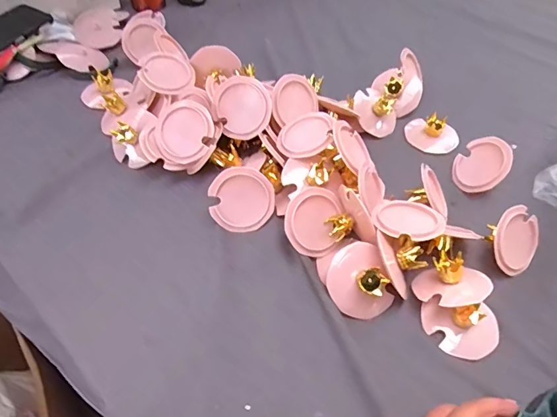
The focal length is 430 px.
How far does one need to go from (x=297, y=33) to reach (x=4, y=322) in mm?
766

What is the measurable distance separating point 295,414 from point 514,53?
77.6 cm

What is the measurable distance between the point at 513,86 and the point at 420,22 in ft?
0.787

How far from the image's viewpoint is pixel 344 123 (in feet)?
1.715

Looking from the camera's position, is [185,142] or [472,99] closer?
[185,142]

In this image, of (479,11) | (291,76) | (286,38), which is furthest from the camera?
(479,11)

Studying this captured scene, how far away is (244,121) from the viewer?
54.6 centimetres

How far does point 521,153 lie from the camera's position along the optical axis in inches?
25.03

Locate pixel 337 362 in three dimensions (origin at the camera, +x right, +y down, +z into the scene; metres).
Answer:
(0.056, 0.146, 0.411)

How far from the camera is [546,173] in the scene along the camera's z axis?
0.593 m

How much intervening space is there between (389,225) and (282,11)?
562 millimetres

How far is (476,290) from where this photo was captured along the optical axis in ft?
1.430

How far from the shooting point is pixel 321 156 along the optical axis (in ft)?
1.673

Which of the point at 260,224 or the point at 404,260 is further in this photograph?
the point at 260,224

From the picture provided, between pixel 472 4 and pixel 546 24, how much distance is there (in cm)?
15.1

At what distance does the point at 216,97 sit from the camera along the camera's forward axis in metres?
0.551

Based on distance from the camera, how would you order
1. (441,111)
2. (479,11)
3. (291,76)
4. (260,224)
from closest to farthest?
1. (260,224)
2. (291,76)
3. (441,111)
4. (479,11)

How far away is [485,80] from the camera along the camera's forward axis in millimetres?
774

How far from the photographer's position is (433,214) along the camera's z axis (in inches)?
18.34

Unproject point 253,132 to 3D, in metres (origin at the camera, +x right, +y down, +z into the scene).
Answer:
(-0.031, -0.095, 0.543)

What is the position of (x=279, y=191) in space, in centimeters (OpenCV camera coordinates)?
(0.1, -2.1, 52.2)

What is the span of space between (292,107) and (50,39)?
1.502 feet

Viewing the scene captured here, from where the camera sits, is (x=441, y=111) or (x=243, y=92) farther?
(x=441, y=111)
